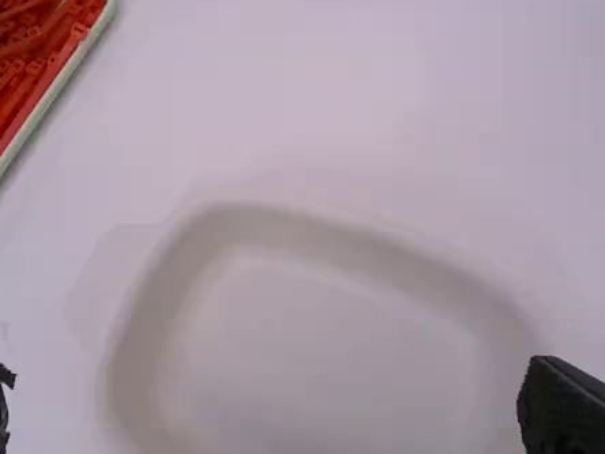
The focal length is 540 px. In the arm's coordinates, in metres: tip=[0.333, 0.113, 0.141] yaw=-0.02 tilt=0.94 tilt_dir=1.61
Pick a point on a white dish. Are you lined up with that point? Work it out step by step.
White dish: pixel (318, 364)
Where the gripper would land, going straight down: (296, 443)
Offset right in the image ≈ 0.011 m
Offset up in the image ≈ 0.036 m
Image right, in the arm's axes = (cos(yaw), sin(yaw)) = (cos(-0.02), sin(-0.02)) = (1.000, -0.020)
Image up, in the arm's axes = (-sin(yaw), cos(yaw)) = (0.020, 1.000)
Move = offset right × image right + offset up × image up = 0.011 × (1.000, -0.020) + 0.036 × (0.020, 1.000) = (0.012, 0.036) m
New position = tip + move = (0.333, 0.113) + (0.012, 0.036) = (0.345, 0.149) m
Length of the move = √(0.012² + 0.036²) = 0.038 m
Lined up (within 0.02 m)? 0.038 ≥ 0.02, so no
